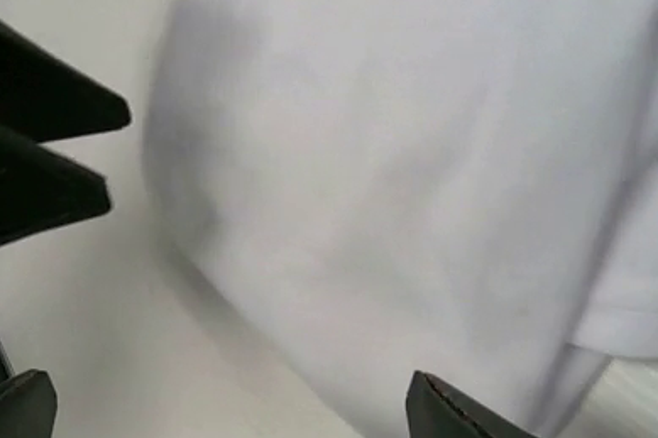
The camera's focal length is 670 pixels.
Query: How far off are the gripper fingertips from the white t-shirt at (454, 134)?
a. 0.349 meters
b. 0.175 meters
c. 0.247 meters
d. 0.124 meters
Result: d
